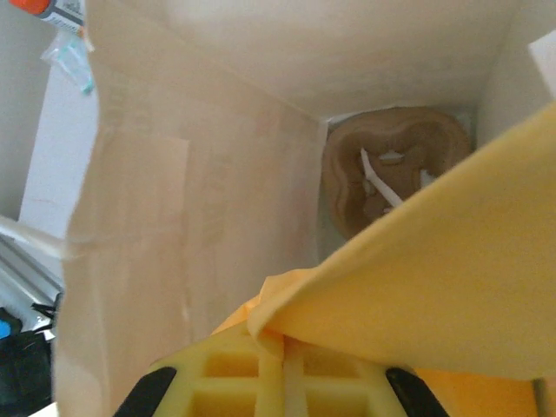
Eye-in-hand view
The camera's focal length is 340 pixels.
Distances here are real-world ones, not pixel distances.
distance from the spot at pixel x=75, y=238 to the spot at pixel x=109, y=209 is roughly 14 millimeters
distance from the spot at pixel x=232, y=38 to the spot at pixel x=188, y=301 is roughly 107 millimeters
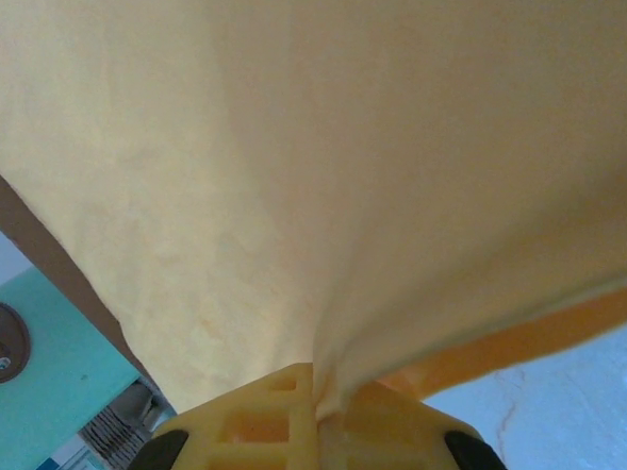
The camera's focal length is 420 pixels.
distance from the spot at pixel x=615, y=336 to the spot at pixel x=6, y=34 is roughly 175 millimeters
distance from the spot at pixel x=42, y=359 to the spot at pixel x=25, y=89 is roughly 165 millimeters
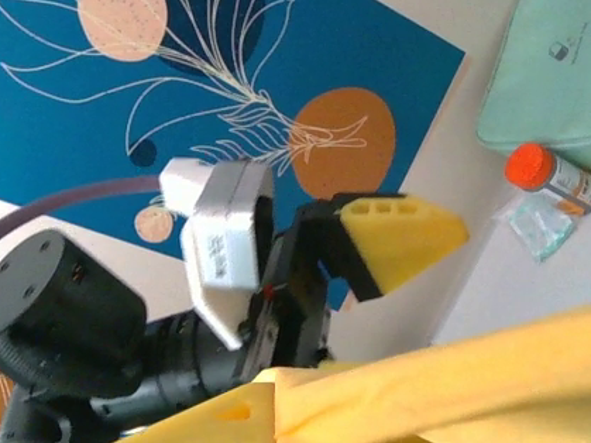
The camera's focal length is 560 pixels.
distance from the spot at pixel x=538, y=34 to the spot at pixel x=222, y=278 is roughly 668 millimeters
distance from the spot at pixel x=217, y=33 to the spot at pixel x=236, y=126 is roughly 116 millimeters
